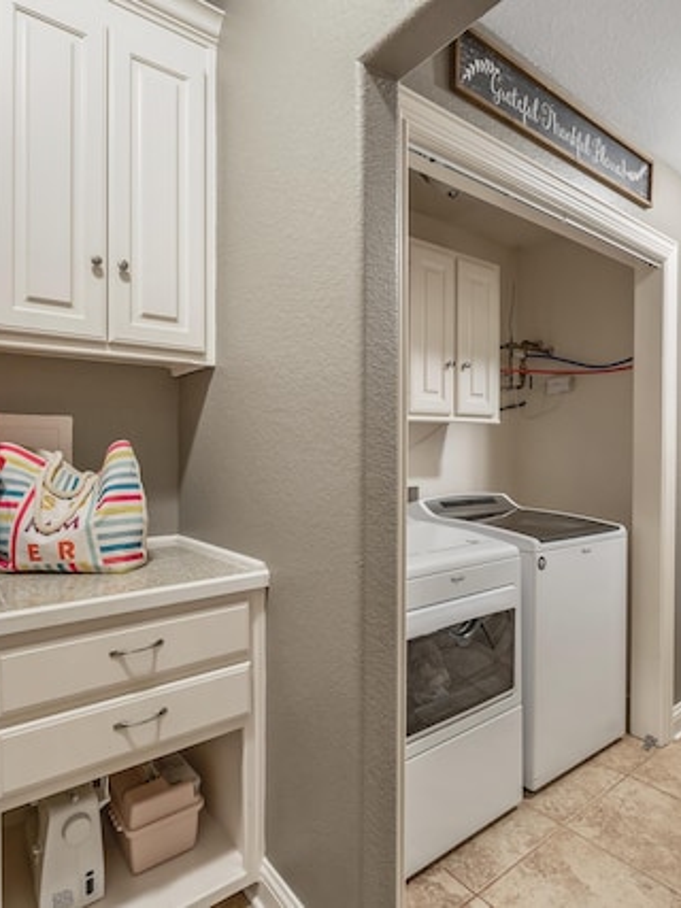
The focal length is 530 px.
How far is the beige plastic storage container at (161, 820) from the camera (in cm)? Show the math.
Opposite edges: (139, 764), (177, 856)
Actual size ≈ 25.6 cm
Size in pixels = √((177 − 139)² + (856 − 764)²) = 100 px
Distance from the camera = focal length × actual size ÷ size in pixels = 530 × 25.6 ÷ 100 = 135.7 cm
